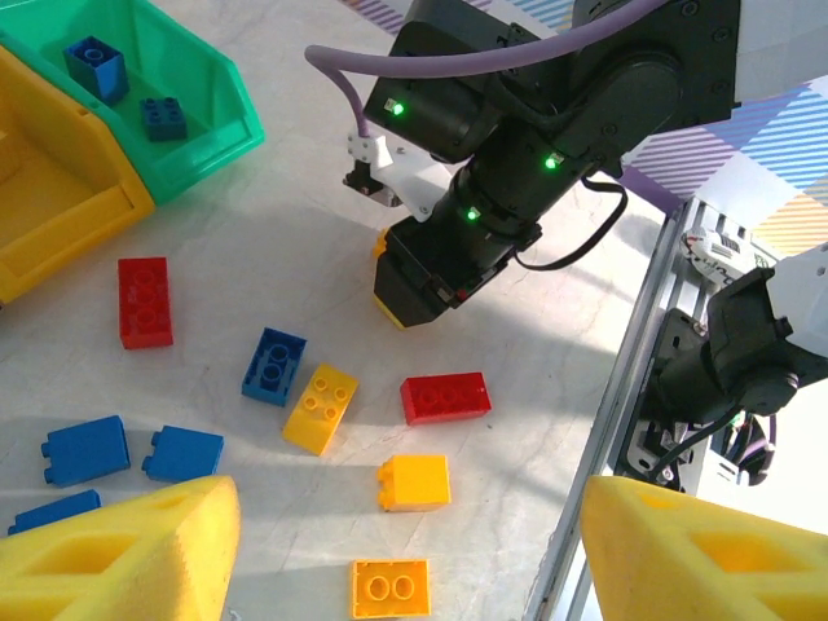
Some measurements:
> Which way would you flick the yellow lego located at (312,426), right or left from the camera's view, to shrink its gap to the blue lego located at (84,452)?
left
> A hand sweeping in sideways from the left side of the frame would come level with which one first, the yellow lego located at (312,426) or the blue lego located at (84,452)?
the blue lego
